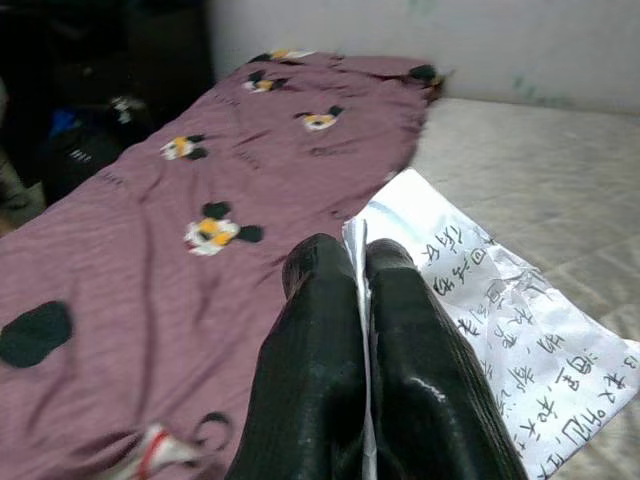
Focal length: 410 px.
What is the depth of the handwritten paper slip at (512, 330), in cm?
10.5
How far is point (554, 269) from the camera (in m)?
0.619
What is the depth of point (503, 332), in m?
0.116
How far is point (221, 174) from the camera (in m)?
0.822
